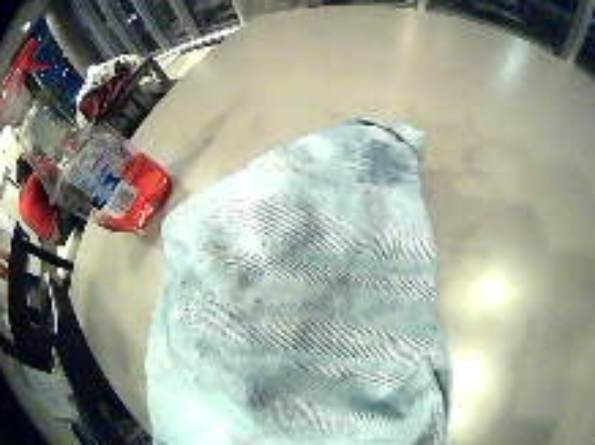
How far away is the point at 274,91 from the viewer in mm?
281

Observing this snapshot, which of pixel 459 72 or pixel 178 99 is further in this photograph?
pixel 178 99

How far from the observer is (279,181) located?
15.0 centimetres

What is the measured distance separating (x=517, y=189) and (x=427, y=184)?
0.104m

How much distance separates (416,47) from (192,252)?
1.477 feet

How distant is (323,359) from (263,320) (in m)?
0.045

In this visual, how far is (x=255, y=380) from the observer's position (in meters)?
0.123

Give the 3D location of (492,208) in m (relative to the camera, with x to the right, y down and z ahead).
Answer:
(0.178, -0.009, 0.136)

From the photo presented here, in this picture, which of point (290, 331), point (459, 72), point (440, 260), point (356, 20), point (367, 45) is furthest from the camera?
point (356, 20)

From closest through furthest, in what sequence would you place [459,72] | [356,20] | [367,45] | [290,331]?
[290,331], [459,72], [367,45], [356,20]

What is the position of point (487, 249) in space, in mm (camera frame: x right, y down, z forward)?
(159, 27, 129)

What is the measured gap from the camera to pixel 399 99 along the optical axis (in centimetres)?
21.2

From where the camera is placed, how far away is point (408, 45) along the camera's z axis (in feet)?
0.844

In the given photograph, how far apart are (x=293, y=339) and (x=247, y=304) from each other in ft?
0.117

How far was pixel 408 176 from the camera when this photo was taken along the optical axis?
148 millimetres

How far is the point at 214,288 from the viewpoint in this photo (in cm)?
12.7

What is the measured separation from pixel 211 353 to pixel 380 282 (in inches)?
4.86

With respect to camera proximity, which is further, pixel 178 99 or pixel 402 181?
pixel 178 99

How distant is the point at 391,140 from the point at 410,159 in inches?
0.91

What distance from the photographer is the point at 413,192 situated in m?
0.140

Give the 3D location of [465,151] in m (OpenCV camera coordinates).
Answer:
(0.174, -0.074, 0.163)

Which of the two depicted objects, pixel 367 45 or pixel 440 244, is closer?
pixel 440 244

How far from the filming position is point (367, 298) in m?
0.115
